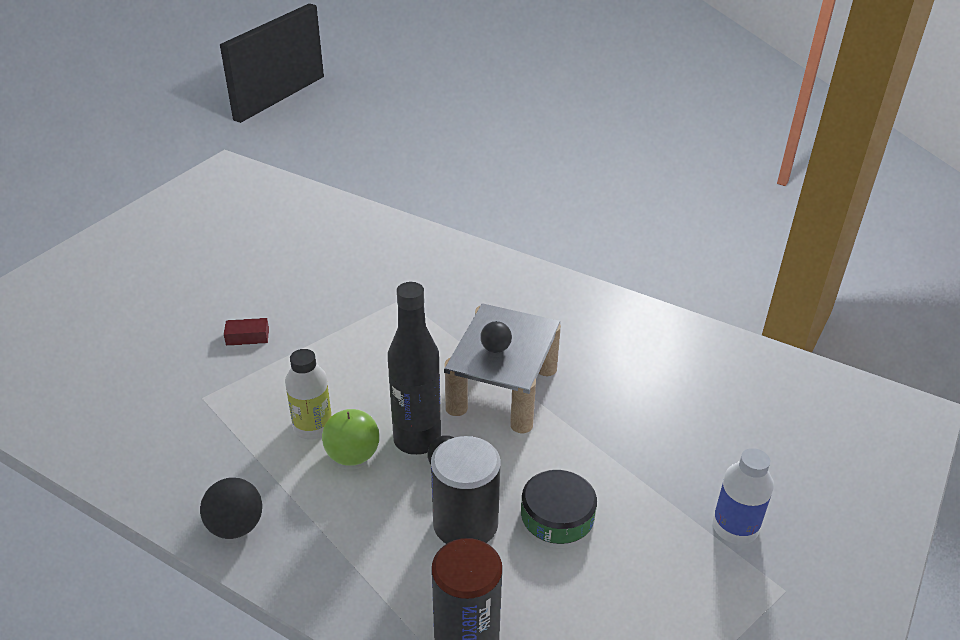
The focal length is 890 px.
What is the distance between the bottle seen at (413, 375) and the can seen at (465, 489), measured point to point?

15.8 centimetres

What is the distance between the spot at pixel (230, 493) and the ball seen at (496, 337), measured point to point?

36.1 centimetres

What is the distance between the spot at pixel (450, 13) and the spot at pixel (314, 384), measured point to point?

366.8 centimetres

